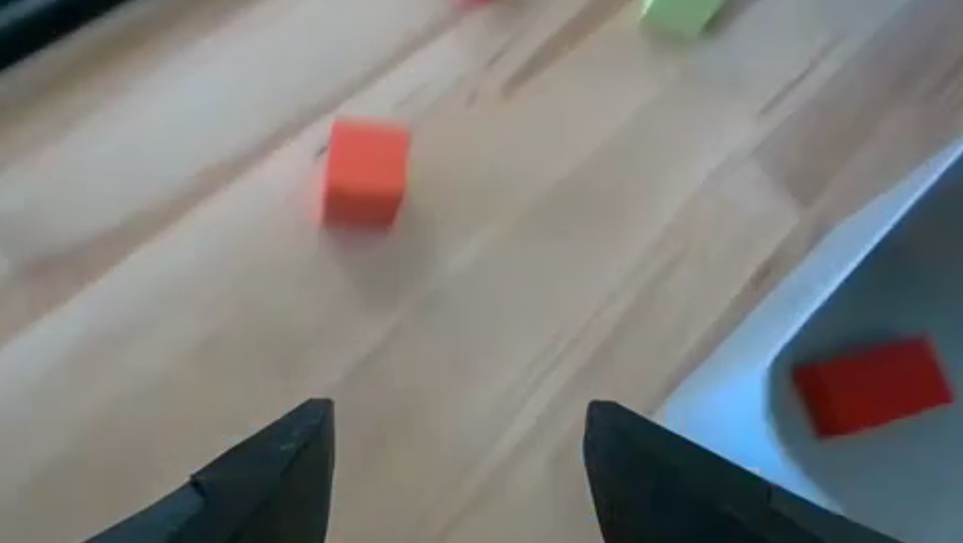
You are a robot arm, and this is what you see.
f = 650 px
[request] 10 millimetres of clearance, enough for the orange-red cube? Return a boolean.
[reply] false
